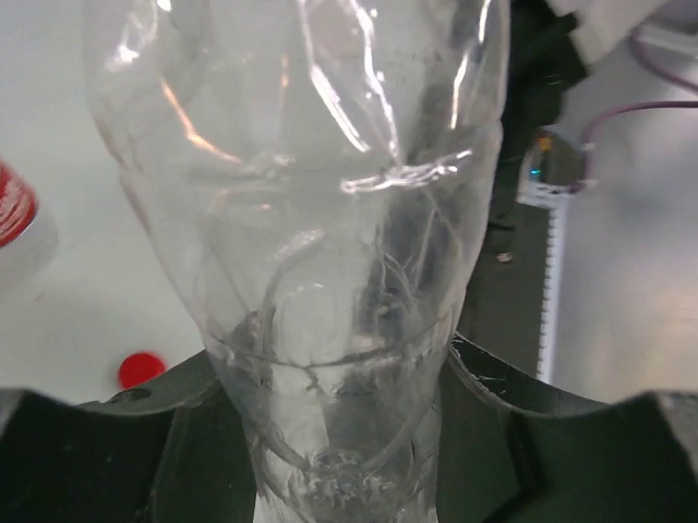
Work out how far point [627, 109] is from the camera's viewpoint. about 48.9 cm
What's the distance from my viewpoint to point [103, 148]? about 40.2 cm
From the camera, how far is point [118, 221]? about 37.1 cm
